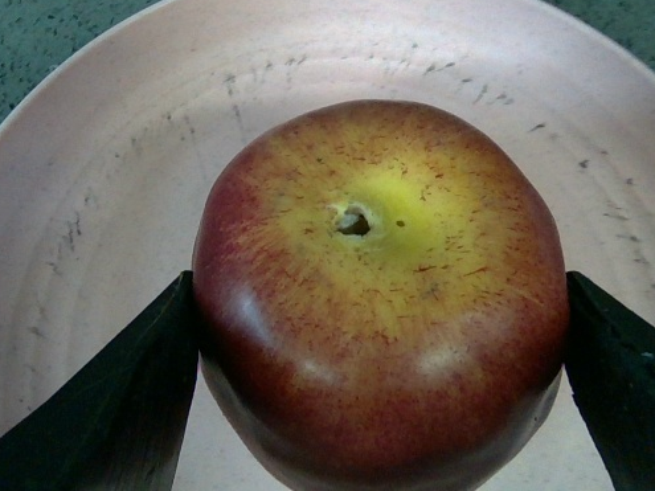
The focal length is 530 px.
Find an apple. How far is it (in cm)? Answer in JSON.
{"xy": [381, 295], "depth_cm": 7.8}
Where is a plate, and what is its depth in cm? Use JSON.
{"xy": [66, 225], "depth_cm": 15.8}
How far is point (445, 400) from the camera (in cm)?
7.4
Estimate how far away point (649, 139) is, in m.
0.155
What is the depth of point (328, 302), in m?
0.077
